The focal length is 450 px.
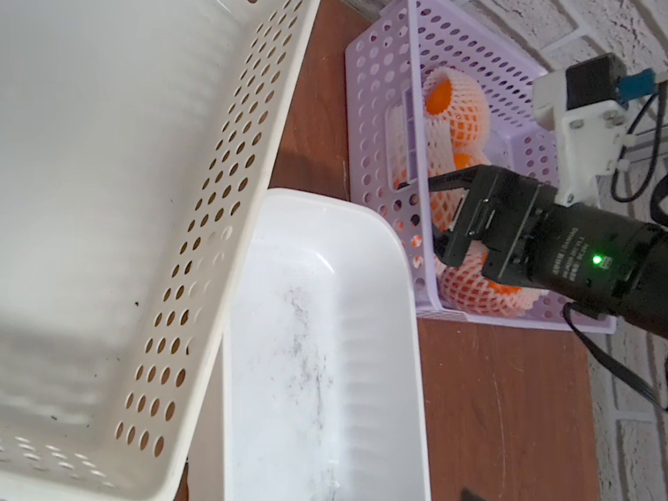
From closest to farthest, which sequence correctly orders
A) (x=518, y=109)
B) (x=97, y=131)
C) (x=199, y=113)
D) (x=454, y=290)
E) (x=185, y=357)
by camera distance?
(x=185, y=357) < (x=97, y=131) < (x=199, y=113) < (x=454, y=290) < (x=518, y=109)

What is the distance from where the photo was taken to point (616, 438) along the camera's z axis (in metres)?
0.721

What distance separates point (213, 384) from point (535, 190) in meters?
0.245

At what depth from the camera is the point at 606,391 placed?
0.739 meters

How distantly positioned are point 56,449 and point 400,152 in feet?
0.985

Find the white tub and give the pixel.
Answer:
(423, 399)

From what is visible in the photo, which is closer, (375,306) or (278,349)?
(278,349)

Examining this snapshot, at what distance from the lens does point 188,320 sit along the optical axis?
0.220 meters

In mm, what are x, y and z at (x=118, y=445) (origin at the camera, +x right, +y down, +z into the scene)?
(-109, 93, 207)

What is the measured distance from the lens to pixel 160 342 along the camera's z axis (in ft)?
0.750

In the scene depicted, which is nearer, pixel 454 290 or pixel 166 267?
pixel 166 267

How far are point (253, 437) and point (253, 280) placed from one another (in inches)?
3.97

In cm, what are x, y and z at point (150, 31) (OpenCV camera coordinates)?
(-12.8, -14.2, 29.1)

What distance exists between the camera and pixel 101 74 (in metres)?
0.261

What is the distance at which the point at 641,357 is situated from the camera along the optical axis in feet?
2.364

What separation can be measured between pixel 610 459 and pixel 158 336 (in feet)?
2.347

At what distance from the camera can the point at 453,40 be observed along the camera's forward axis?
0.456 m

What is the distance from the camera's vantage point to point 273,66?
0.284 metres
